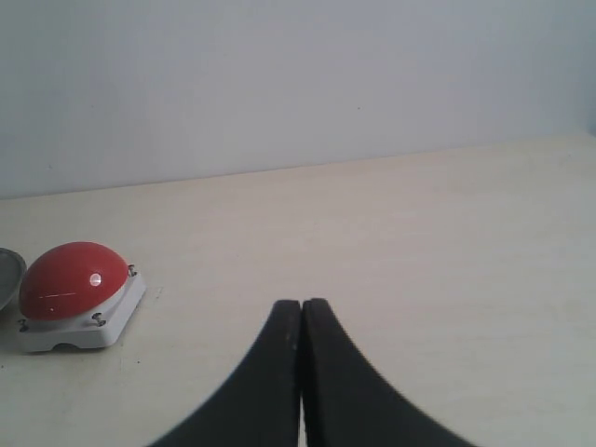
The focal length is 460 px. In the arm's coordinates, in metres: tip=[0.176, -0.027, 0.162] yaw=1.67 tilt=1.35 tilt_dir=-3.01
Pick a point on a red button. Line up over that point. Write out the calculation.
Red button: at (70, 277)
Going straight down, the gripper lands: below the picture
Gap right in the picture ≈ -0.204 m
Gap up in the picture ≈ 0.210 m
Picture right, in the arm's axes = (cos(yaw), sin(yaw)) = (cos(1.67), sin(1.67)) = (-0.099, 0.995)
Picture up, in the arm's axes = (-sin(yaw), cos(yaw)) = (-0.995, -0.099)
Move = gap right × picture right + gap up × picture up = -0.204 × (-0.099, 0.995) + 0.210 × (-0.995, -0.099) = (-0.189, -0.224) m
Goal = tip + move = (0.176, -0.027) + (-0.189, -0.224) = (-0.013, -0.251) m
Length of the move = √((-0.189)² + (-0.224)²) = 0.293 m
Lined up already (within 0.02 m)? 0.293 ≥ 0.02, so no
